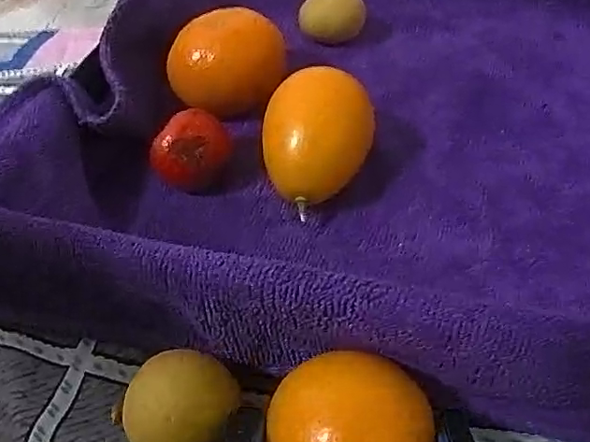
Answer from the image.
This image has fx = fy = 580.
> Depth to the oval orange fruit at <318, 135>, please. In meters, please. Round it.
0.15 meters
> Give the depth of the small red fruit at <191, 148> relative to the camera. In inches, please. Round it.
6 inches
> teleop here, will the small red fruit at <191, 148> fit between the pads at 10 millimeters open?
No
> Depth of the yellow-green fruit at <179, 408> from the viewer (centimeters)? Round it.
11 centimeters
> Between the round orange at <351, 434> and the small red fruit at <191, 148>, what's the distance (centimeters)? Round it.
10 centimeters
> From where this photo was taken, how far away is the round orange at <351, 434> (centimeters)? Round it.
10 centimeters
